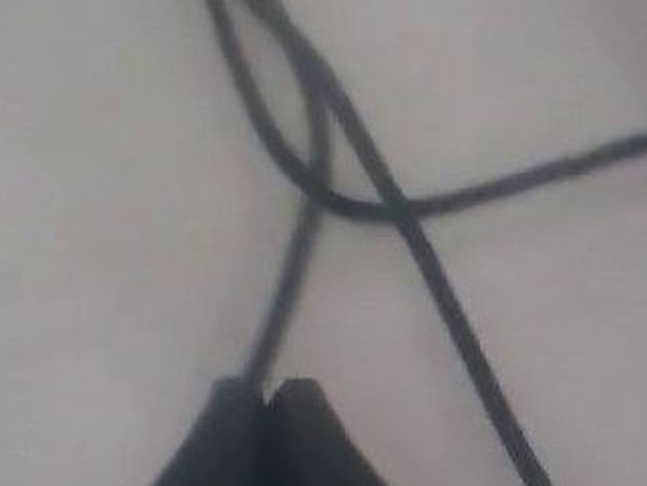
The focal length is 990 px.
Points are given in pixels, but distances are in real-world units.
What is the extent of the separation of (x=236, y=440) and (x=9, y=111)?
0.945ft

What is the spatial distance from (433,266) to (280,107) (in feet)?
0.264

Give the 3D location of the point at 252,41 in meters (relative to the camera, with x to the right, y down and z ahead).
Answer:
(-0.026, -0.075, 0.361)

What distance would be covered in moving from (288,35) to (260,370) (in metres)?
0.124

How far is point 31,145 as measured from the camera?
13.81 inches

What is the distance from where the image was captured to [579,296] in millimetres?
322

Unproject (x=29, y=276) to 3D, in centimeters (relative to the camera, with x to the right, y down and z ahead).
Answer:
(-9.9, 1.1, 33.1)

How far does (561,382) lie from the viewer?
0.312 metres

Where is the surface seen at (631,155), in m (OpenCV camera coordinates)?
(0.103, -0.030, 0.339)

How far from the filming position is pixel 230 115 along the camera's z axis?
35.0 centimetres

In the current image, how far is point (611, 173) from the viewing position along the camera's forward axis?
337 millimetres

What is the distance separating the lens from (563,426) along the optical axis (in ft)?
1.008

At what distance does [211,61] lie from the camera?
14.16 inches

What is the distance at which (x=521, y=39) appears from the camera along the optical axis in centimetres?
35.5

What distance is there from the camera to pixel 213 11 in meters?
0.367

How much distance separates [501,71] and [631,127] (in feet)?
0.157

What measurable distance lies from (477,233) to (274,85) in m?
0.090

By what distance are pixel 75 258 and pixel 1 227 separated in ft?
0.099
